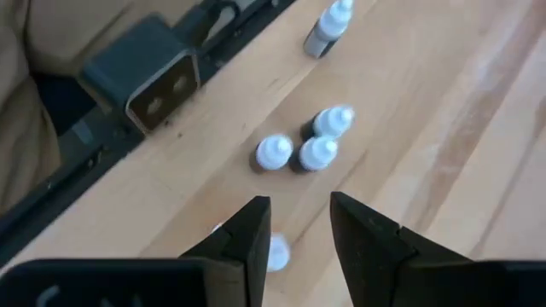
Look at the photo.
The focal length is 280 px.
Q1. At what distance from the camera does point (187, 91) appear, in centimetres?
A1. About 15.7 cm.

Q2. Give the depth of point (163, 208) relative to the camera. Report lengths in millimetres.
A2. About 161 mm.

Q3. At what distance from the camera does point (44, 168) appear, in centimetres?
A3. About 15.6 cm.

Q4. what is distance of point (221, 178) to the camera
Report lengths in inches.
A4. About 6.8 in.

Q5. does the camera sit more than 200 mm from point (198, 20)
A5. Nope.

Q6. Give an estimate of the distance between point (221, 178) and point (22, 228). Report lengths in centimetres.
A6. About 10.6 cm.

